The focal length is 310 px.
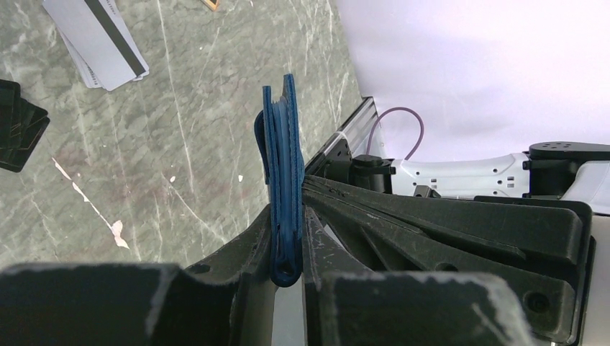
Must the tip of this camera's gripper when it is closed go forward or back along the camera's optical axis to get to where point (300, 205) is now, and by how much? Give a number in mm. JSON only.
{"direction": "back", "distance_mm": 39}

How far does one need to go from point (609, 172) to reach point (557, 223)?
0.322 metres

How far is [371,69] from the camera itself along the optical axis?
758mm

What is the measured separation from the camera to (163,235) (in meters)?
0.365

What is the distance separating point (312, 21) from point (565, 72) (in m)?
0.479

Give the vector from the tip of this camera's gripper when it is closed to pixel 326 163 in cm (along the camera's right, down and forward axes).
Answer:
(5.1, -4.1, 47.2)

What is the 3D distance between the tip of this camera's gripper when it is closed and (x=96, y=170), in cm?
25.7

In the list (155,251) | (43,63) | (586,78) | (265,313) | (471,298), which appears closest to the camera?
(471,298)

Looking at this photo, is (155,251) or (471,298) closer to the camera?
(471,298)

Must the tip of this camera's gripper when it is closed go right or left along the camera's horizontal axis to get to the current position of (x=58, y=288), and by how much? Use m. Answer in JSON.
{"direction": "left", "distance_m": 0.020}

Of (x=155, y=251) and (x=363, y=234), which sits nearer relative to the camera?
(x=363, y=234)

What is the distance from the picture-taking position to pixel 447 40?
2.073 feet

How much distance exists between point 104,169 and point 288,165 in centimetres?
28.2

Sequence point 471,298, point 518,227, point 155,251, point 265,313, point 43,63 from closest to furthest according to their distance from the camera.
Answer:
point 471,298
point 265,313
point 518,227
point 43,63
point 155,251

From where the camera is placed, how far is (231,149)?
0.442m

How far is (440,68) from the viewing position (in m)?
0.673

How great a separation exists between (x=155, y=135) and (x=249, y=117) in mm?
152

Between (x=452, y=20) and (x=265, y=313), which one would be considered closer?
(x=265, y=313)

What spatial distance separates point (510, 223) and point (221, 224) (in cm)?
36.4

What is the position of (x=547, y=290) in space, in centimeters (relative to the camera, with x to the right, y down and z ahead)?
(9.3, 4.4, 11.8)

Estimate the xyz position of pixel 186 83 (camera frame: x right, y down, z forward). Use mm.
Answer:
(-146, -113, 385)

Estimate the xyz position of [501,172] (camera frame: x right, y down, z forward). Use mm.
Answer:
(285, -3, 444)

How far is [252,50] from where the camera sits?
0.471m

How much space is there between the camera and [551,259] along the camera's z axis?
0.123m

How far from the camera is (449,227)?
14.2 centimetres

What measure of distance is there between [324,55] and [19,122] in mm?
506

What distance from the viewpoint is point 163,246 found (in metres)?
0.364
